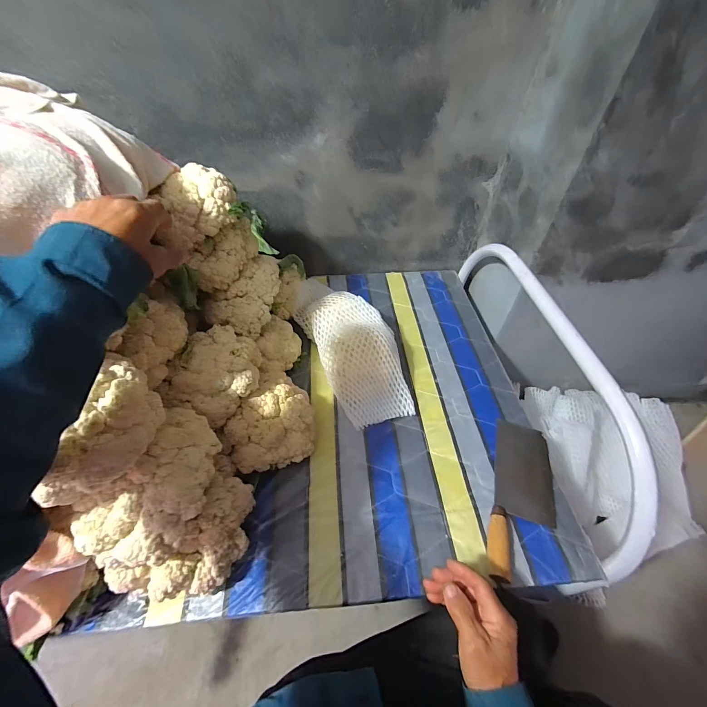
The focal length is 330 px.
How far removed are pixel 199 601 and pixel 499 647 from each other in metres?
0.389

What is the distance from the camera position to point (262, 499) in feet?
1.823

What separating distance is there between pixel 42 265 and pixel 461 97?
81.6 cm

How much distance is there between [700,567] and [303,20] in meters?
1.502

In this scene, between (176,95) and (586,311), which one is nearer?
(176,95)

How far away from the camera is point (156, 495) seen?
1.238ft

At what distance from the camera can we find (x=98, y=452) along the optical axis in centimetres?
33.4

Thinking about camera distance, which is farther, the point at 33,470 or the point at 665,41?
the point at 665,41

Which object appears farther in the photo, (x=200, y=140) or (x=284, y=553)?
(x=200, y=140)

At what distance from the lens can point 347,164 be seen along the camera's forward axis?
78.2 centimetres

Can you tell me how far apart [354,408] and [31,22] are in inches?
34.19

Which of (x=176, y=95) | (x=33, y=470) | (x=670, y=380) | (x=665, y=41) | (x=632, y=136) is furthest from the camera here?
(x=670, y=380)

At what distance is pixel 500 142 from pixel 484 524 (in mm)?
841

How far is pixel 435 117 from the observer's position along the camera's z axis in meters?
0.725

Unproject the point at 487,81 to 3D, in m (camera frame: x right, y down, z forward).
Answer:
(0.283, -0.576, 0.690)

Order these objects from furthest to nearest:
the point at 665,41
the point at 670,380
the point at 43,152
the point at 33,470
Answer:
the point at 670,380 → the point at 665,41 → the point at 43,152 → the point at 33,470

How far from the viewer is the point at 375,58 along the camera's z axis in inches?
25.26

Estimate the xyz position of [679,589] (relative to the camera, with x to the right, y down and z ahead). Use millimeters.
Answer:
(805, 583, 804)

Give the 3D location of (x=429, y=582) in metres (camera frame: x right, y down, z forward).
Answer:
(0.099, 0.296, 0.421)

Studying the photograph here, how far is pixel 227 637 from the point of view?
0.738 m

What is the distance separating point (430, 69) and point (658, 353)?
1116 mm

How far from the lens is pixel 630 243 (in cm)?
74.7

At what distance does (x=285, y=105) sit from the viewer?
678 mm
